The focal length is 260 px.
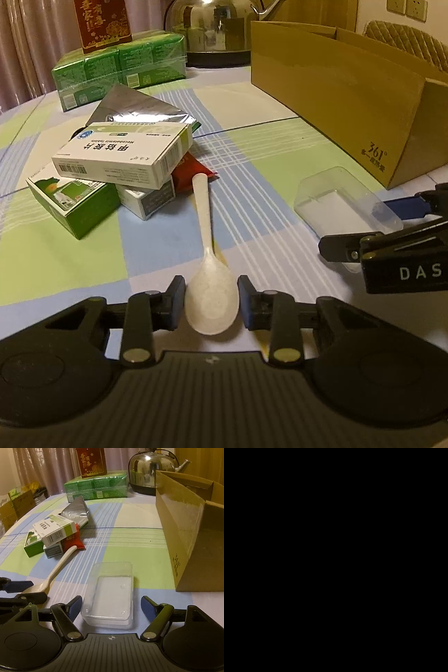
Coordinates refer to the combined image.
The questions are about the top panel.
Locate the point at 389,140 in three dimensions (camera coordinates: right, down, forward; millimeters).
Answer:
(166, -83, 209)

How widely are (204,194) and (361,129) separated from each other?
0.615 feet

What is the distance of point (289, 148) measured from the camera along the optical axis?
0.285m

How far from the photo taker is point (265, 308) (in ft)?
0.344

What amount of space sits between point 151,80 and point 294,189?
1.232ft

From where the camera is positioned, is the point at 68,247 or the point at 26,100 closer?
the point at 68,247

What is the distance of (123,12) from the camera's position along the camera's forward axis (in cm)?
34.5

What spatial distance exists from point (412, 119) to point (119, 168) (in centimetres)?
25.7

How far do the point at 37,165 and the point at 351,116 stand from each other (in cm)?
40.5

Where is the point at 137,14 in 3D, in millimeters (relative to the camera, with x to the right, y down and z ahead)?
(-447, -1117, 979)

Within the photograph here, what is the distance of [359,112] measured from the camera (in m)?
0.232

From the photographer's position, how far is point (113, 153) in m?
0.188

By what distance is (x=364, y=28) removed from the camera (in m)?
0.618

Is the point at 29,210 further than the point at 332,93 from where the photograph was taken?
No

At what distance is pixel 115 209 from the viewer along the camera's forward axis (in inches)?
8.75

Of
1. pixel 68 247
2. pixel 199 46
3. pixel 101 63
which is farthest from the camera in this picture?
pixel 199 46

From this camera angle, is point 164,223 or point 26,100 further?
point 26,100

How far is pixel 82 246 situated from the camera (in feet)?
0.637

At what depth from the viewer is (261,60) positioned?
0.368 metres

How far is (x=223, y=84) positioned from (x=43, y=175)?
0.353m

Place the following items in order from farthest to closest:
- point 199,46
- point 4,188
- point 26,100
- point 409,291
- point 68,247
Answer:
point 26,100 > point 199,46 > point 4,188 > point 68,247 > point 409,291

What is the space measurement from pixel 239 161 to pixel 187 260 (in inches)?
5.20

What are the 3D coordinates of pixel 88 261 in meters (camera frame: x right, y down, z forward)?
(-0.108, 0.030, 0.184)
